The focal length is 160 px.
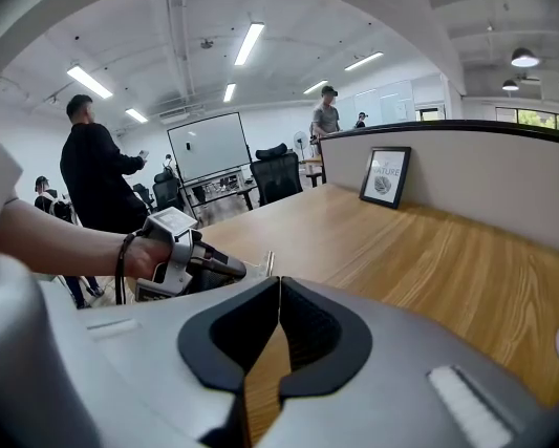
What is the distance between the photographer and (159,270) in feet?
0.67

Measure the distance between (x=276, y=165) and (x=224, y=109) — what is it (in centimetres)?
475.4

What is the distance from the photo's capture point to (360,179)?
627 millimetres

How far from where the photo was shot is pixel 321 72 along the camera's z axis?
3803mm

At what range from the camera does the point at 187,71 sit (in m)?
2.53

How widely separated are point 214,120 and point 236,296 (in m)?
2.93

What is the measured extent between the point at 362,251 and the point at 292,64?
5.60 meters

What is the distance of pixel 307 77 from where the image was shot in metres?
4.10

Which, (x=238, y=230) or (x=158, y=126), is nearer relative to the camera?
(x=238, y=230)

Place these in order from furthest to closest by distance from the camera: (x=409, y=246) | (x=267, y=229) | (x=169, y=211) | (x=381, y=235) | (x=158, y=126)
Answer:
(x=158, y=126), (x=267, y=229), (x=381, y=235), (x=409, y=246), (x=169, y=211)

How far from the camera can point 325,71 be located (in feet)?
12.27

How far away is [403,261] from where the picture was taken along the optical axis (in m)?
0.28

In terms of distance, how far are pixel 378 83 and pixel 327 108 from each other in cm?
366.3

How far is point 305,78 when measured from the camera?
416.9 centimetres

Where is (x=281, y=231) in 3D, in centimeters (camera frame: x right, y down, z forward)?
(0.6, 2.3, 50.1)

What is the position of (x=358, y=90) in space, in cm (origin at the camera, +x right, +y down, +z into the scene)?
(261.2, -430.4, 376.9)

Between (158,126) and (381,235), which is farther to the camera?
(158,126)

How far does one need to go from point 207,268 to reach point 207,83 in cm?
568.7

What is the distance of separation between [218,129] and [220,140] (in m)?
0.18

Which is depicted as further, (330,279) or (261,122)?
(261,122)

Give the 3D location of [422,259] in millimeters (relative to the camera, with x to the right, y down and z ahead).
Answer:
(290, 82, 259)

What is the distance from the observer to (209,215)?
10.785ft

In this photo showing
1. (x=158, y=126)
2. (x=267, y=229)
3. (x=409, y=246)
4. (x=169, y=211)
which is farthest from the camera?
(x=158, y=126)
